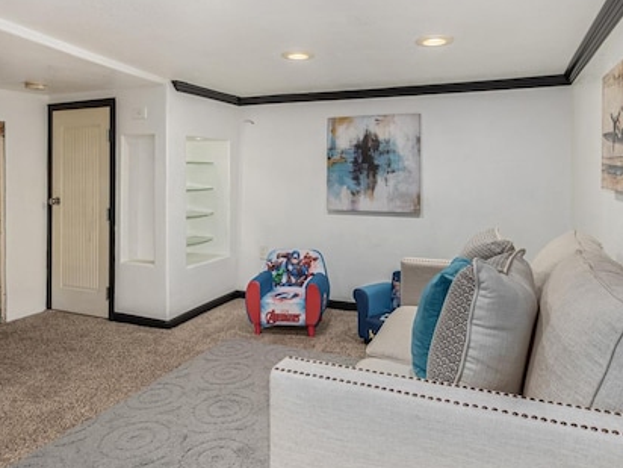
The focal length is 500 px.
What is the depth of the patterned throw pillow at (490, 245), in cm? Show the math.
Edges: (461, 256), (509, 239)
True size: about 23.4 cm
Size in the image = sqrt((509 - 461)^2 + (256 - 239)^2) = 51 px
Distance from the camera = focal length * true size / size in the image = 500 * 23.4 / 51 = 229.4 cm
